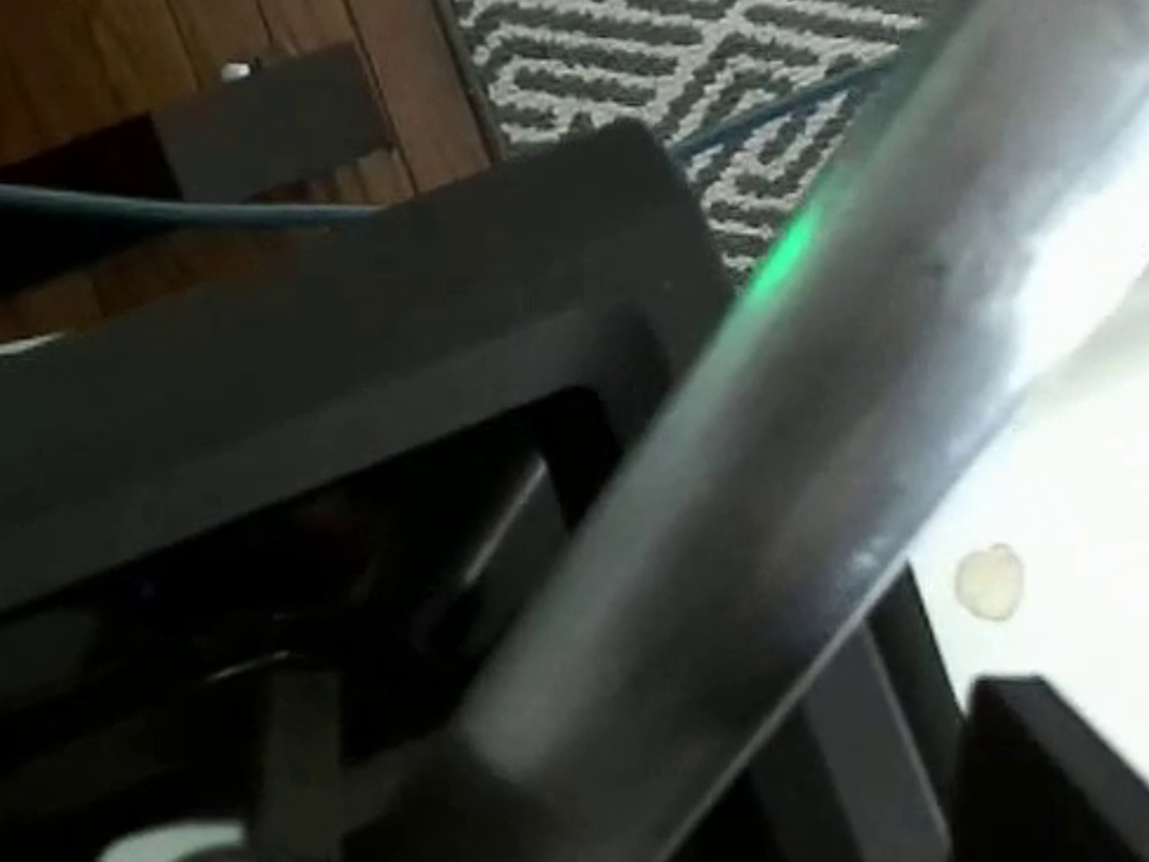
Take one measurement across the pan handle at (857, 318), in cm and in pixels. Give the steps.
True size ≈ 2.3 cm
Endpoints: (768, 259), (1005, 418)
Size in the image = √((1005 − 768)² + (418 − 259)²) = 285 px
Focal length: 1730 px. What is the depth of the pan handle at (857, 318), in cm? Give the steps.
Distance from the camera = focal length × true size ÷ size in the image = 1730 × 2.3 ÷ 285 = 14.0 cm
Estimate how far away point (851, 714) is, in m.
0.263
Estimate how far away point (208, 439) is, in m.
0.255
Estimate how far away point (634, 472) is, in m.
0.150
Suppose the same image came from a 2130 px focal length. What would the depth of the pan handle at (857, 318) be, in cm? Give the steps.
Distance from the camera = focal length × true size ÷ size in the image = 2130 × 2.3 ÷ 285 = 17.2 cm
